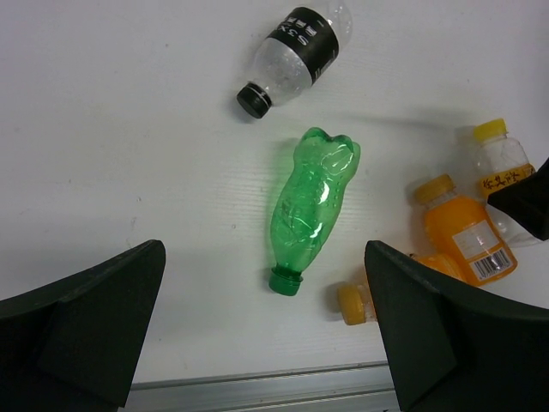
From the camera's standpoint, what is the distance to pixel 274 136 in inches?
13.52

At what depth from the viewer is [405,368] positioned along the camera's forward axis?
0.341 ft

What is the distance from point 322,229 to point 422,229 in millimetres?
150

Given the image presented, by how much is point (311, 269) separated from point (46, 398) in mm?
284

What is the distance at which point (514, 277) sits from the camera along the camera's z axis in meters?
0.41

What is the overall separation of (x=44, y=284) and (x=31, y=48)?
0.683 feet

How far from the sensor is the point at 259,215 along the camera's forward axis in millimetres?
336

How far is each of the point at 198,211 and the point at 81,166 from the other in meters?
0.11

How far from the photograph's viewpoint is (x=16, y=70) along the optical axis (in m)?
0.29

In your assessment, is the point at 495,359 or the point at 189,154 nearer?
the point at 495,359

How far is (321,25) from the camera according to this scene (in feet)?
0.97

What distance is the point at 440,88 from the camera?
395 millimetres

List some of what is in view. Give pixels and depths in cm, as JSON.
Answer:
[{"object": "slim green bottle", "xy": [312, 206], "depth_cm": 29.3}, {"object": "black cap", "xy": [254, 100], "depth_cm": 30.6}]

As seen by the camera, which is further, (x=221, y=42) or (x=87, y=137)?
(x=221, y=42)

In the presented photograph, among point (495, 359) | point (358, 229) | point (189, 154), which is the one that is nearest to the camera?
point (495, 359)

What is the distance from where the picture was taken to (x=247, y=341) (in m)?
0.33

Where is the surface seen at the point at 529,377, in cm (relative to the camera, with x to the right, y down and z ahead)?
(4.3, 2.8, 5.6)

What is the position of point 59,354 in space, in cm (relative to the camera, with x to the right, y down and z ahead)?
(-5.2, 3.5, 8.0)
